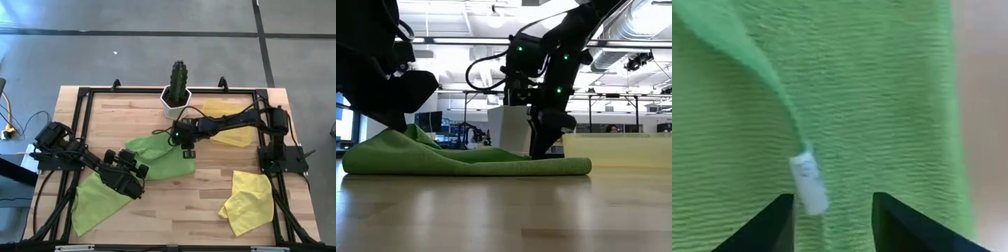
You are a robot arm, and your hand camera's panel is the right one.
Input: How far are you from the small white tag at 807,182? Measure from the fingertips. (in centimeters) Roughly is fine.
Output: 1
